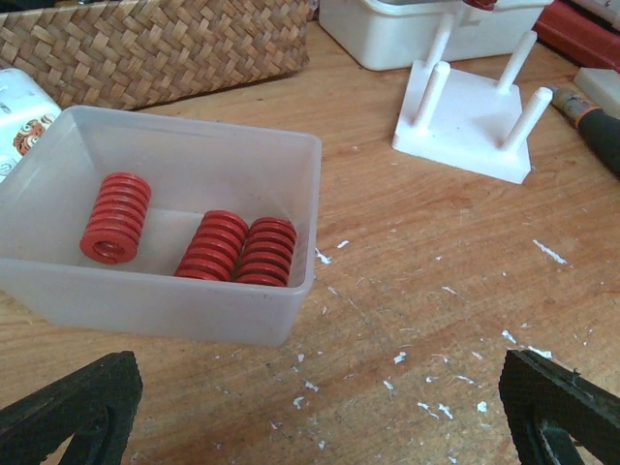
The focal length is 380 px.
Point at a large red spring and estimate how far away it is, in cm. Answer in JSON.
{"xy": [110, 239], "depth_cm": 20.9}
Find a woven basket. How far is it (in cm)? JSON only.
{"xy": [128, 53], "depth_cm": 28.7}
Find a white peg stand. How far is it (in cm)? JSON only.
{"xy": [461, 120], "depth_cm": 35.7}
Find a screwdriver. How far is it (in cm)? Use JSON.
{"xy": [599, 128], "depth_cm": 36.9}
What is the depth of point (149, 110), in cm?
33.2
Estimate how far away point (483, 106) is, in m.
0.380
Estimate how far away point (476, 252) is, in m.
0.273
